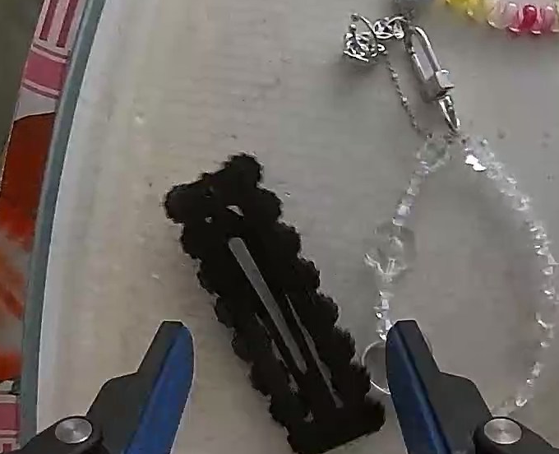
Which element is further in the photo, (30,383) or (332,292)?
(332,292)

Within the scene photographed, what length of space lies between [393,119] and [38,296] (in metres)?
0.103

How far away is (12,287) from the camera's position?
12.9 centimetres

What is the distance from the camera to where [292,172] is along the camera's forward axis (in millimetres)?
136

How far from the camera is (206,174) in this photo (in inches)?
5.26

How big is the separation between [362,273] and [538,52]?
3.37 inches

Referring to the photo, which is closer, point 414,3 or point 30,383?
point 30,383

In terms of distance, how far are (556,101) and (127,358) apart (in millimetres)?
146

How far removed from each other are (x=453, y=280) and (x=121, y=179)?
9.6 cm

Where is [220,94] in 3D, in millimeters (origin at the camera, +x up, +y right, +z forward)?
(37, -17, 139)

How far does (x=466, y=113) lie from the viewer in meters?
0.133

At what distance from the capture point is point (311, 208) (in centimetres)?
13.6

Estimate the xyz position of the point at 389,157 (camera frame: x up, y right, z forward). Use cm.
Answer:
(1.9, 3.0, 13.5)

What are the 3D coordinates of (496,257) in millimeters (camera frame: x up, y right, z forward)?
(-9, 60, 132)

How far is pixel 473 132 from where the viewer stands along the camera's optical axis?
0.437 ft

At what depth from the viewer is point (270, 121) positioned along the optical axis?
0.137 m

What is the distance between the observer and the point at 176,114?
0.140 metres

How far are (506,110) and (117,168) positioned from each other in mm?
112

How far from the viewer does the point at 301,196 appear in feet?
0.446

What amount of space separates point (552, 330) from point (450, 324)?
1.28 inches
